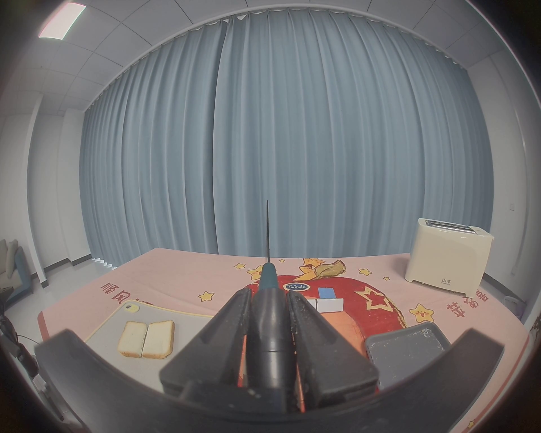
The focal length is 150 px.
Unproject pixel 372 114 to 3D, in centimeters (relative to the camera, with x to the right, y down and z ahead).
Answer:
(67.3, -67.6, 72.4)

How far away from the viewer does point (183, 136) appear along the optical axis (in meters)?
0.908

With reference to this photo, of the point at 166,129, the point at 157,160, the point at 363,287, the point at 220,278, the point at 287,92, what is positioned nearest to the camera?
the point at 363,287

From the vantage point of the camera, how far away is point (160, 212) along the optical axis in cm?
112.2

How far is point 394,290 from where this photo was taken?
0.273 meters

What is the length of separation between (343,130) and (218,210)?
0.977 meters

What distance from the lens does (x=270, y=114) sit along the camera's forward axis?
2.707 feet

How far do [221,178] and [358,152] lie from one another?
918 mm

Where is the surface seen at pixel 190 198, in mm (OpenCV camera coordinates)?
(-604, -143, 1019)

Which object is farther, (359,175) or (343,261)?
(359,175)

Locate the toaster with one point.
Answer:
(449, 254)

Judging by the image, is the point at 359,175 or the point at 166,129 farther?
the point at 166,129

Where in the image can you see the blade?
(268, 237)

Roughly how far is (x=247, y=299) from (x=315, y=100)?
3.615 ft

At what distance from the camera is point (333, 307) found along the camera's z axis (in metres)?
0.249

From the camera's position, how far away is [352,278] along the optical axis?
1.147 ft

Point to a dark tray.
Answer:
[402, 349]

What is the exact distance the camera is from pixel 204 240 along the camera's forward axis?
1051 millimetres

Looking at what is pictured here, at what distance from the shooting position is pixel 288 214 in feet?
3.167

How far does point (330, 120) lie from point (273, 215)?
2.365 ft

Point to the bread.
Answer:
(147, 338)
